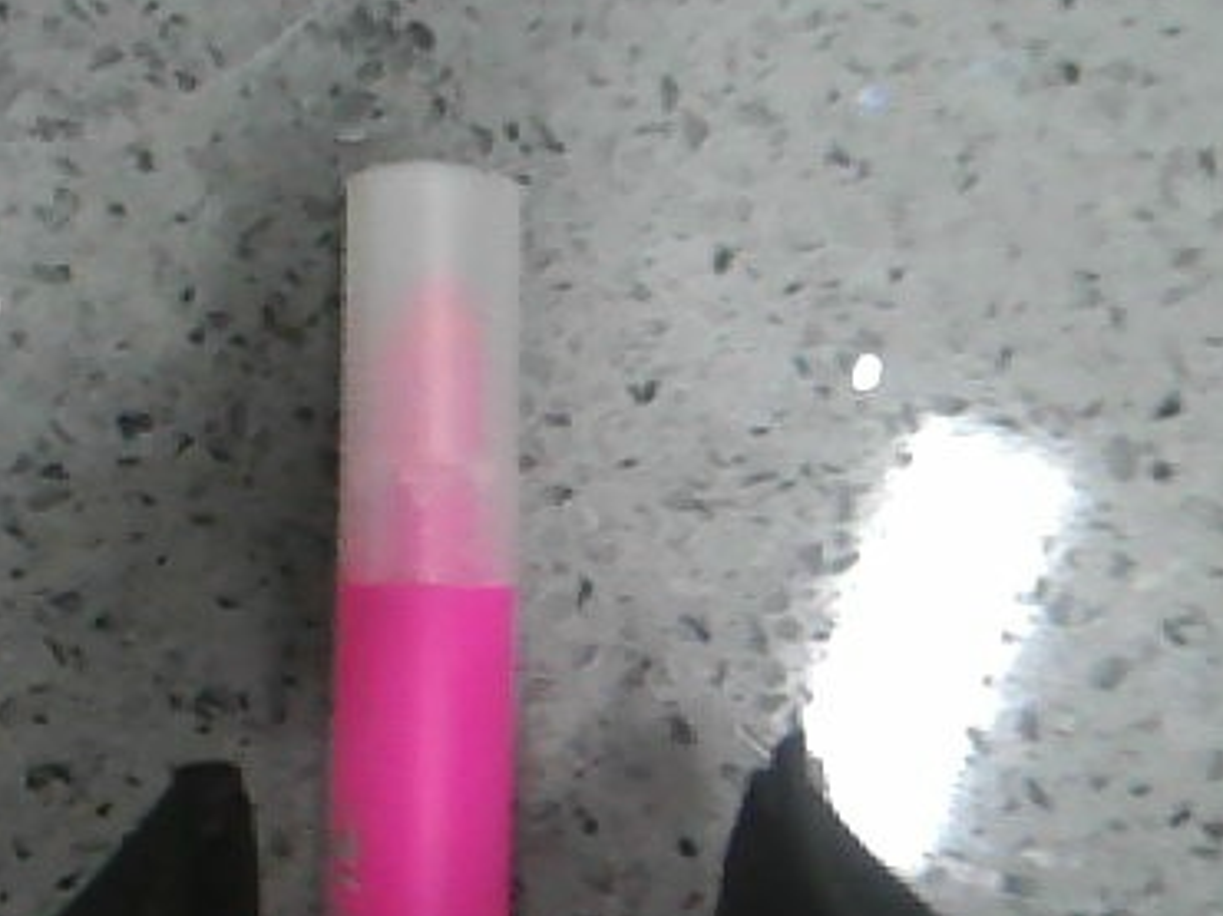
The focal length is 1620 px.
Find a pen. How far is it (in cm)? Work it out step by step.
Position in the image: (421, 715)
Edge pixels: (337, 720), (515, 723)
Size in the image = √((515 - 337)² + (723 - 720)²) = 178 px
True size ≈ 1.5 cm
Distance = focal length · true size / size in the image = 1620 · 1.5 / 178 = 13.7 cm
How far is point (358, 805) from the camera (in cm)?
13.2
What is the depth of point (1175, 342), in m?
0.146
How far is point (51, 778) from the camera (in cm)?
14.5
